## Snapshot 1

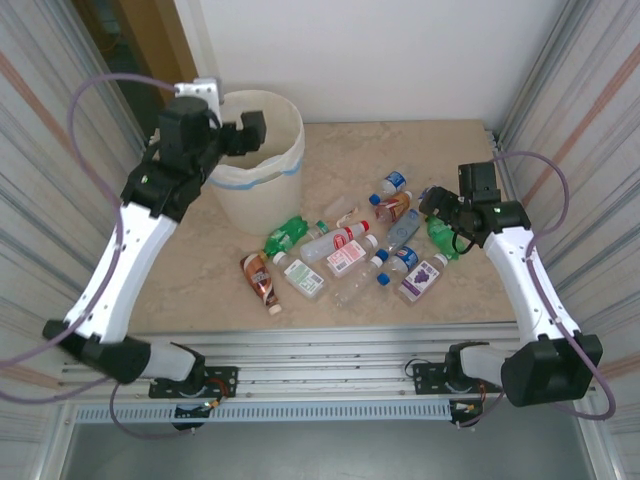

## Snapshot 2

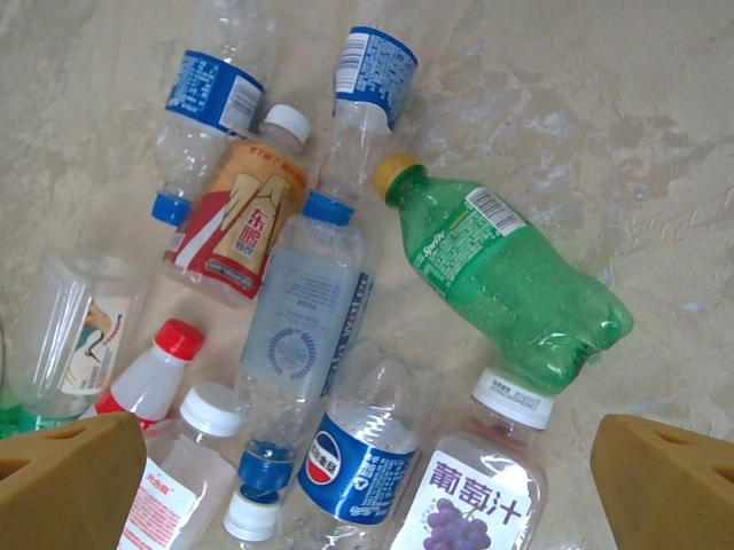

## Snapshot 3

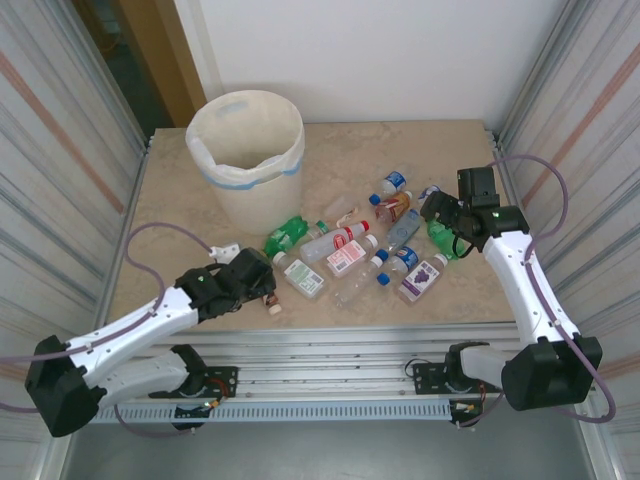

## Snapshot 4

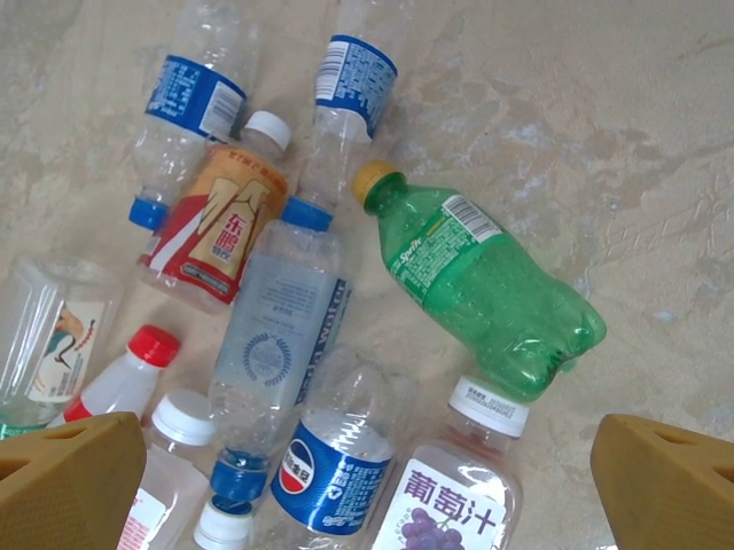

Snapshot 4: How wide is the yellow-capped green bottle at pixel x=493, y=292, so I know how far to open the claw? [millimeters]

59

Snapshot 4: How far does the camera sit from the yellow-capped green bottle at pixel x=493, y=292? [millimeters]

215

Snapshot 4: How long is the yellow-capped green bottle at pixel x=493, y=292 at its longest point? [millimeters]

156

